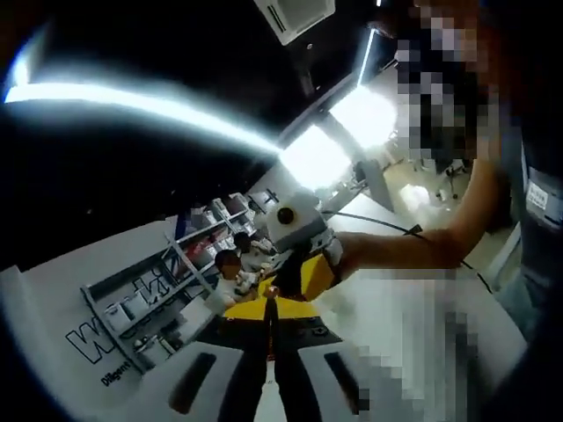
Would you say the spot at pixel <391, 136> or the spot at pixel <322, 341> is farther from the camera?
The spot at pixel <391, 136>.
How far off is the spot at pixel <365, 141> from whoever took this picture, in m?
4.25m.
Can you estimate how far the spot at pixel <155, 318> is from the spot at pixel <131, 300>, in m?
0.73m.
I'd like the distance from the camera to the spot at pixel <179, 141>. (in m)
2.34m.
For this image, determine the depth of the spot at pixel <155, 318>. (in m)
1.95m.
How far away does the spot at pixel <392, 328> sit from the point where this was shot, in m?
0.31m.
In this photo, does the spot at pixel <131, 300> lie less than 0.86m from the point the shot was taken from?
No.
Distance between the spot at pixel <365, 141> and the spot at pixel <391, 136> please
(in m)
0.77m.
